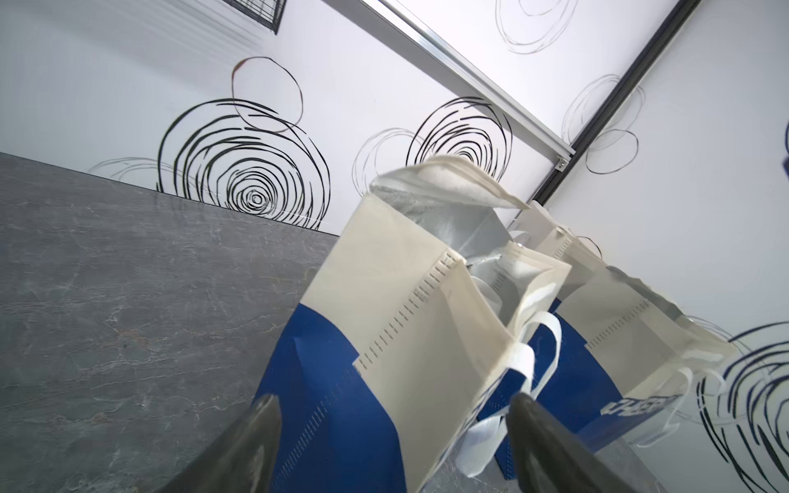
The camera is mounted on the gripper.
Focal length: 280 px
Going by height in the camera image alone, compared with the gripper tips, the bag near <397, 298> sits higher.
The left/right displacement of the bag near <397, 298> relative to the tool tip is 0.1in to the right.
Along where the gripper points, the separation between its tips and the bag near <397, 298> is 2.0in.
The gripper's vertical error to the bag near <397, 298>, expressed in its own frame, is 0.2in up.
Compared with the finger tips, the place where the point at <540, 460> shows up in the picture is lower.
